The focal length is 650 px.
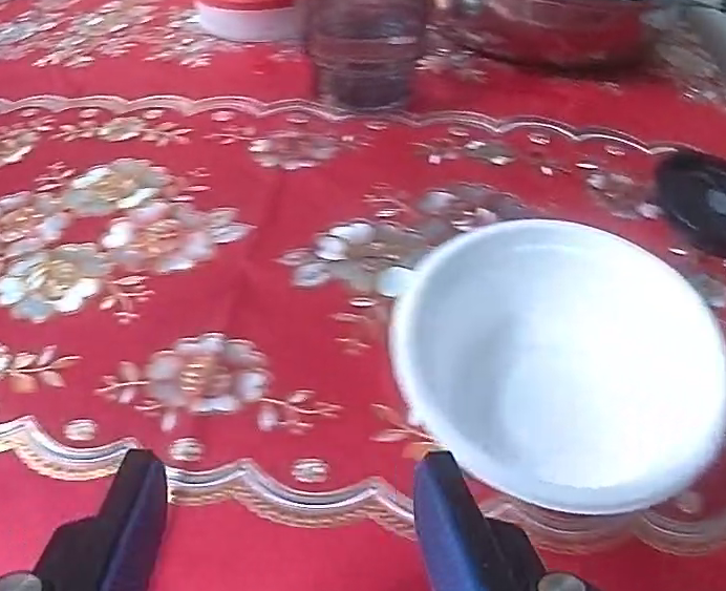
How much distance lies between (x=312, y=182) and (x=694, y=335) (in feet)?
0.713

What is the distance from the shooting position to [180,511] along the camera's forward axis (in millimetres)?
225

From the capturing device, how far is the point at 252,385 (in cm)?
26.6

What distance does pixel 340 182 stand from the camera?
0.358 m

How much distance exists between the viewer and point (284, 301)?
0.297 metres

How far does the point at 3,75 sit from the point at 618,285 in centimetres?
48.9

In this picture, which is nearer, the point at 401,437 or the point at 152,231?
the point at 401,437

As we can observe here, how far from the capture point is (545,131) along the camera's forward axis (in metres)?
0.396

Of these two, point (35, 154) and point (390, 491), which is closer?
point (390, 491)

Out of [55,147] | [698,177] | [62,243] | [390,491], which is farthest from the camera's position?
[55,147]

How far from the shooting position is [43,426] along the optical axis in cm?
24.6

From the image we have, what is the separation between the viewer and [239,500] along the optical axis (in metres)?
0.231

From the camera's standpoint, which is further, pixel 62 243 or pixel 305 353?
pixel 62 243

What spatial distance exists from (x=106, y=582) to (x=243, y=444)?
169 mm

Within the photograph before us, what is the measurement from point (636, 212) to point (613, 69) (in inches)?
6.64

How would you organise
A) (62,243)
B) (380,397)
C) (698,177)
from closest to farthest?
(380,397) → (62,243) → (698,177)

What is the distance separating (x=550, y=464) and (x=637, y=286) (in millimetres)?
83

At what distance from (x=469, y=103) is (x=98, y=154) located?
0.245 metres

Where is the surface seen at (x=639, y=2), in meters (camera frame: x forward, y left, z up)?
(0.375, -0.190, 0.194)

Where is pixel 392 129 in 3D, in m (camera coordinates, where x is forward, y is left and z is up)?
(0.396, -0.020, 0.103)

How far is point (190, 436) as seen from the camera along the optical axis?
248 millimetres

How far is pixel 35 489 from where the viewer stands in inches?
8.91

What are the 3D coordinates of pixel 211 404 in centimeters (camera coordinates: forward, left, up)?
(25.8, 6.2, -4.5)
